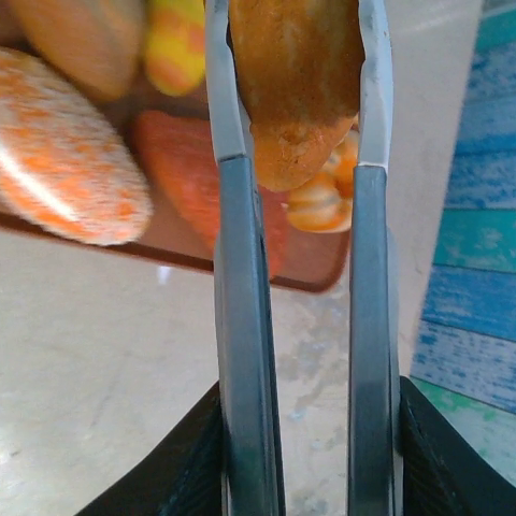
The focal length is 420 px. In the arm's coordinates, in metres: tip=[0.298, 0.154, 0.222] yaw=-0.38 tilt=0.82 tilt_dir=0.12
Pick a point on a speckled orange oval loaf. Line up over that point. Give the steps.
Speckled orange oval loaf: at (54, 151)
Going straight down, the gripper lands at: (69, 280)
Offset right in the image ~ -0.015 m
Offset up in the image ~ 0.070 m
Image right, in the arm's axes = (cos(yaw), sin(yaw)) = (cos(-0.38), sin(-0.38)) = (0.929, -0.371)
Image up, in the arm's axes = (-sin(yaw), cos(yaw)) = (0.371, 0.929)
Move = offset right * image right + offset up * image up = -0.015 * (0.929, -0.371) + 0.070 * (0.371, 0.929) = (0.012, 0.071) m
Target = tip + move = (0.298, 0.154) + (0.012, 0.071) = (0.310, 0.225) m
Distance to move = sqrt(0.012**2 + 0.071**2) = 0.072 m
Lined up already (within 0.02 m)? 0.072 >= 0.02, so no
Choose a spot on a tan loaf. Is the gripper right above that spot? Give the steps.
Tan loaf: at (297, 75)
Going straight down, the gripper lands at: (69, 280)
Offset right in the image ~ 0.010 m
Offset up in the image ~ 0.076 m
Image right, in the arm's axes = (cos(yaw), sin(yaw)) = (cos(-0.38), sin(-0.38)) = (0.929, -0.371)
Image up, in the arm's axes = (-sin(yaw), cos(yaw)) = (0.371, 0.929)
Move = offset right * image right + offset up * image up = 0.010 * (0.929, -0.371) + 0.076 * (0.371, 0.929) = (0.037, 0.067) m
Target = tip + move = (0.298, 0.154) + (0.037, 0.067) = (0.335, 0.221) m
Distance to move = sqrt(0.037**2 + 0.067**2) = 0.077 m
Lined up (within 0.02 m)? 0.077 >= 0.02, so no
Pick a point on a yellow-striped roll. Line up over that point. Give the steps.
Yellow-striped roll: at (175, 44)
Going straight down, the gripper lands at: (69, 280)
Offset right in the image ~ 0.055 m
Offset up in the image ~ 0.137 m
Image right, in the arm's axes = (cos(yaw), sin(yaw)) = (cos(-0.38), sin(-0.38)) = (0.929, -0.371)
Image up, in the arm's axes = (-sin(yaw), cos(yaw)) = (0.371, 0.929)
Move = offset right * image right + offset up * image up = 0.055 * (0.929, -0.371) + 0.137 * (0.371, 0.929) = (0.102, 0.107) m
Target = tip + move = (0.298, 0.154) + (0.102, 0.107) = (0.400, 0.261) m
Distance to move = sqrt(0.102**2 + 0.107**2) = 0.148 m
Lined up already (within 0.02 m)? 0.148 >= 0.02, so no
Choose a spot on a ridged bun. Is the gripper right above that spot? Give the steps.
Ridged bun: at (317, 205)
Going straight down, the gripper lands at: (69, 280)
Offset right in the image ~ 0.166 m
Offset up in the image ~ 0.043 m
Image right, in the arm's axes = (cos(yaw), sin(yaw)) = (cos(-0.38), sin(-0.38)) = (0.929, -0.371)
Image up, in the arm's axes = (-sin(yaw), cos(yaw)) = (0.371, 0.929)
Move = offset right * image right + offset up * image up = 0.166 * (0.929, -0.371) + 0.043 * (0.371, 0.929) = (0.170, -0.022) m
Target = tip + move = (0.298, 0.154) + (0.170, -0.022) = (0.468, 0.132) m
Distance to move = sqrt(0.170**2 + (-0.022)**2) = 0.171 m
Lined up (within 0.02 m)? 0.171 >= 0.02, so no
